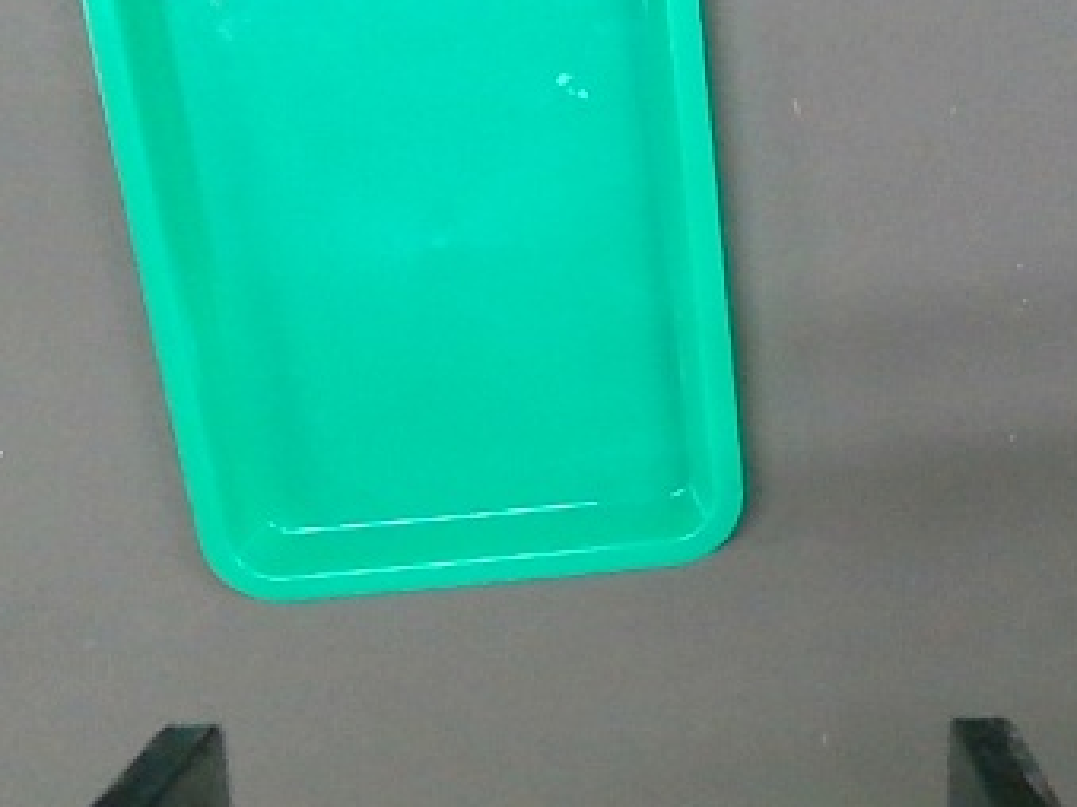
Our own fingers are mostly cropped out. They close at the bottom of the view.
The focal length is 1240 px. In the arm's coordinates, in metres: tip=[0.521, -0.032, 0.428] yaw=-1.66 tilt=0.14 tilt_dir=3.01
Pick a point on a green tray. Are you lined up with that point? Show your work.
Green tray: pixel (424, 211)
Spot straight below the gripper: (653, 260)
Offset right in the image ≈ -0.106 m
Offset up in the image ≈ 0.027 m
Image right, in the arm's axes = (cos(yaw), sin(yaw)) = (cos(-1.66), sin(-1.66)) = (-0.089, -0.996)
Image up, in the arm's axes = (-sin(yaw), cos(yaw)) = (0.996, -0.089)
Move = offset right · image right + offset up · image up = -0.106 · (-0.089, -0.996) + 0.027 · (0.996, -0.089) = (0.036, 0.103) m
New position = tip + move = (0.521, -0.032) + (0.036, 0.103) = (0.557, 0.071) m
Length of the move = √(0.036² + 0.103²) = 0.109 m
Lined up (within 0.02 m)? 0.109 ≥ 0.02, so no
